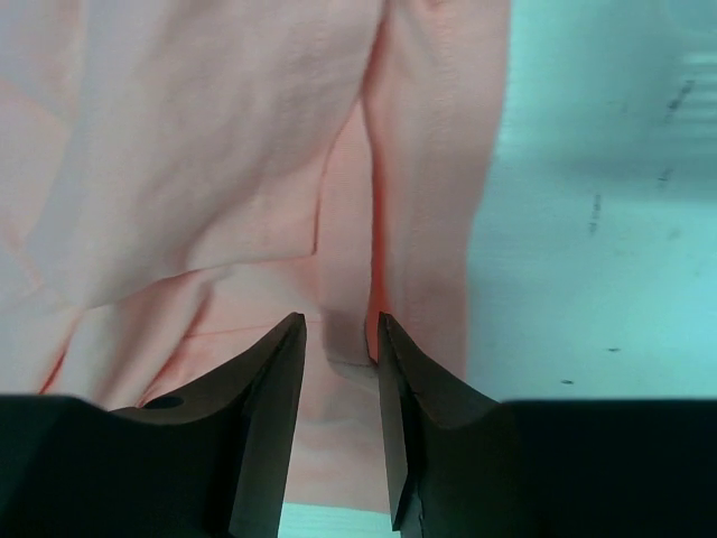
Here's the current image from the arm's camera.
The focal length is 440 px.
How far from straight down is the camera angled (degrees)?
Approximately 18 deg.
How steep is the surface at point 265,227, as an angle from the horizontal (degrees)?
Approximately 16 deg.
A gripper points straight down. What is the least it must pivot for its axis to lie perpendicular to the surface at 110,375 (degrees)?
Approximately 48 deg.
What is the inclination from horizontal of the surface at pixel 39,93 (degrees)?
Approximately 8 deg.
